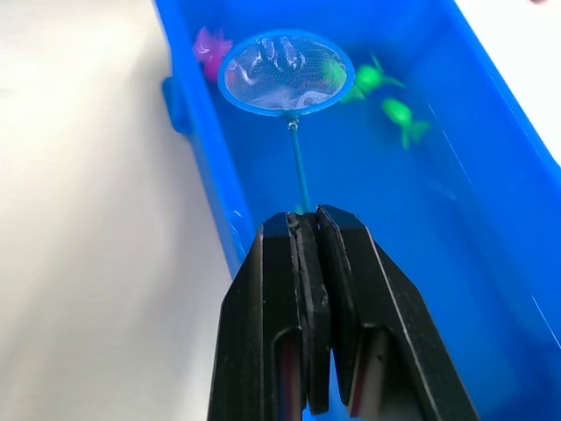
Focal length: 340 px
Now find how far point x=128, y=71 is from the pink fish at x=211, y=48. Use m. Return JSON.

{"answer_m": 0.061}

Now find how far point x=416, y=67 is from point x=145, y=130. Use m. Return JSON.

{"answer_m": 0.198}

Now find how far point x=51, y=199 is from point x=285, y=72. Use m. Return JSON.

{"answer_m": 0.145}

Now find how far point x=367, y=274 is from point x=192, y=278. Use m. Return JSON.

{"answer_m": 0.142}

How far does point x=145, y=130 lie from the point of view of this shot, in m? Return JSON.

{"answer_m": 0.213}

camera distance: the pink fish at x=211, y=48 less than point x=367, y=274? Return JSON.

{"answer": false}

